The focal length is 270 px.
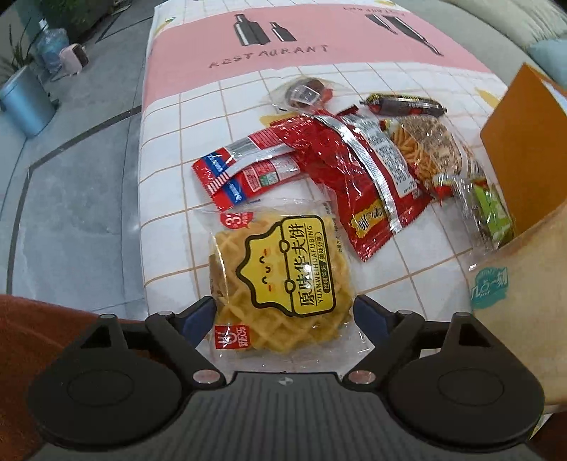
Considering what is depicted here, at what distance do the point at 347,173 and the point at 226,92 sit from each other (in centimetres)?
17.5

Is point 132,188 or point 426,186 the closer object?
point 426,186

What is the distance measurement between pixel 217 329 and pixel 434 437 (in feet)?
0.38

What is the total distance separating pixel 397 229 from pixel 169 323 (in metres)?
0.16

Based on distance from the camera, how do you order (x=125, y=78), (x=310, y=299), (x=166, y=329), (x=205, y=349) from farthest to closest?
(x=125, y=78), (x=205, y=349), (x=310, y=299), (x=166, y=329)

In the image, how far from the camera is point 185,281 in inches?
6.84

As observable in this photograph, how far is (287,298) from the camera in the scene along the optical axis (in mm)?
130

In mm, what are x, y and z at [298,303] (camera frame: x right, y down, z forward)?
(7, 34, 130)

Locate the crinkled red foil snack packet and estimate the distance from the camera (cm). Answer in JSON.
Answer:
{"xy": [358, 177], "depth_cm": 17.3}

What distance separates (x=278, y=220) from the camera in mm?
141

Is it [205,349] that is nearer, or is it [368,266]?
[205,349]

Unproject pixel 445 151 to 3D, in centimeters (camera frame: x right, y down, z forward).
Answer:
(12.7, -6.7, 17.4)

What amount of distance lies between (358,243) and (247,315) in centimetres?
8.9

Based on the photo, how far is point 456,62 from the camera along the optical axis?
0.31 metres

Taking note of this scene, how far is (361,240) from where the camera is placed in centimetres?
17.3

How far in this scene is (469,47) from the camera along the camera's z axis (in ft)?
1.17

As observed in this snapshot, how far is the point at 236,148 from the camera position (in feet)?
0.65

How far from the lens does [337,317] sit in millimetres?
136
